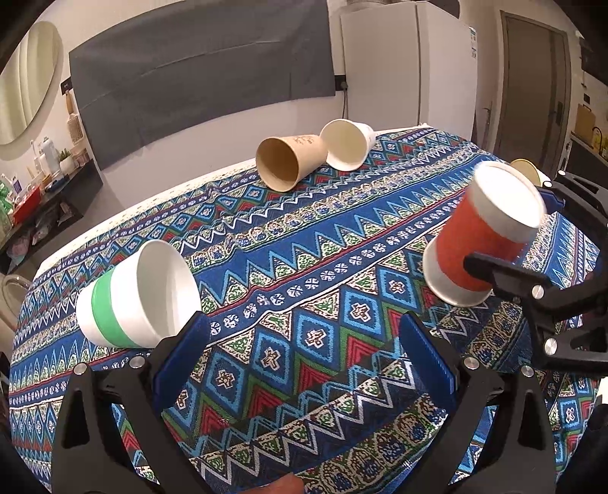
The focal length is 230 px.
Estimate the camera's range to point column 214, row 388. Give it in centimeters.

12.3 centimeters

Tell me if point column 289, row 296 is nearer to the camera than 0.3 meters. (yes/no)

Yes

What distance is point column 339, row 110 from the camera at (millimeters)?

1051 millimeters

